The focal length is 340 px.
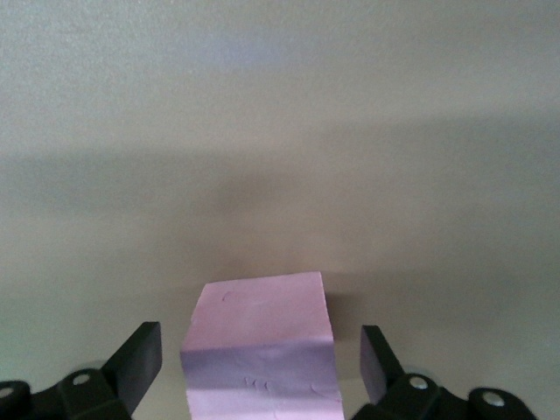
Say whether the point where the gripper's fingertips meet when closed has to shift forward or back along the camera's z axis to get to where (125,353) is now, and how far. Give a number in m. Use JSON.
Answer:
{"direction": "back", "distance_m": 0.044}

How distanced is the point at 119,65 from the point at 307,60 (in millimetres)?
81

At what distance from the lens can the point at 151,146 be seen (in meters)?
0.158

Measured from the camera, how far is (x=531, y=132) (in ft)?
0.502

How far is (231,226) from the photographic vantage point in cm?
17.2

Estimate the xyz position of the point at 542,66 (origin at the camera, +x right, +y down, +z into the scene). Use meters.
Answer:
(0.110, -0.063, 0.143)

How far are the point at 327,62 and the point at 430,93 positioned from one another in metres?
0.047

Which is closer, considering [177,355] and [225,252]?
[225,252]

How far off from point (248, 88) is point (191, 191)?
0.056 metres

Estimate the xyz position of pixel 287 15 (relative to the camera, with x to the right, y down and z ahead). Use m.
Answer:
(0.002, -0.081, 0.138)

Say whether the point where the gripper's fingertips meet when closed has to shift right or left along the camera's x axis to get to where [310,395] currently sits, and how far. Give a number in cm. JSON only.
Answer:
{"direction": "right", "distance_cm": 2.1}

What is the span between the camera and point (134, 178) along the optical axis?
6.45 inches

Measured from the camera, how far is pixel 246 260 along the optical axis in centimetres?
17.9

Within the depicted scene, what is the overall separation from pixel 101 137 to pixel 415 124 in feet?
0.473

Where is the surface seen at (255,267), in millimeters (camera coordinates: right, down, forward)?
(-14, 28, 180)

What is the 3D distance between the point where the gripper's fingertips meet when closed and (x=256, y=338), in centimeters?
3.6

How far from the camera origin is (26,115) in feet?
0.504

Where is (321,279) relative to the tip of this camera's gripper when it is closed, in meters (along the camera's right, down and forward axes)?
(0.031, -0.027, 0.018)

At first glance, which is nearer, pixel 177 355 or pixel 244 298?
pixel 244 298

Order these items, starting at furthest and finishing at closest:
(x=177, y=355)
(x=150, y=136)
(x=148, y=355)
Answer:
(x=177, y=355)
(x=150, y=136)
(x=148, y=355)

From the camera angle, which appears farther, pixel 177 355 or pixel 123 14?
pixel 177 355

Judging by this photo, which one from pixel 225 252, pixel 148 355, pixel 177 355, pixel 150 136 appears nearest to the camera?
pixel 148 355

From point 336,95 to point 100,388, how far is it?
0.453 ft

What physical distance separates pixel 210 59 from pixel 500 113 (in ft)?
0.426

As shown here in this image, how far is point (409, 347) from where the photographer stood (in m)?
0.198

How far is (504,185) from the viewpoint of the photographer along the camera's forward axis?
6.39 inches

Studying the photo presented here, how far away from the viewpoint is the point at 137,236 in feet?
0.574
